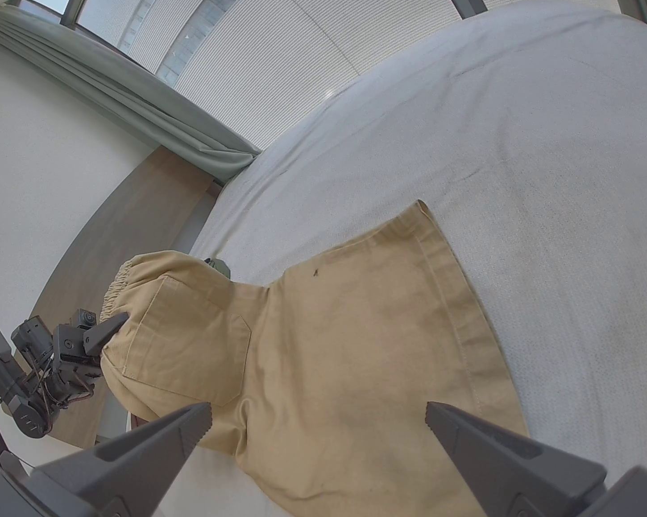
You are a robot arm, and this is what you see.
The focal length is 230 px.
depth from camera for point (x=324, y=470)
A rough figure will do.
13 centimeters

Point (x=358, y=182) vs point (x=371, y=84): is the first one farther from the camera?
no

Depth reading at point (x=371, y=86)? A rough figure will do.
63 centimeters

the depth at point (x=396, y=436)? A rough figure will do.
12 centimeters

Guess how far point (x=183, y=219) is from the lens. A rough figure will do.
110 centimeters

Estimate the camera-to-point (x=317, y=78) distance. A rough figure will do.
103 centimeters

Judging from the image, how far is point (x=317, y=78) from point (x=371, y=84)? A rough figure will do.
56 centimeters

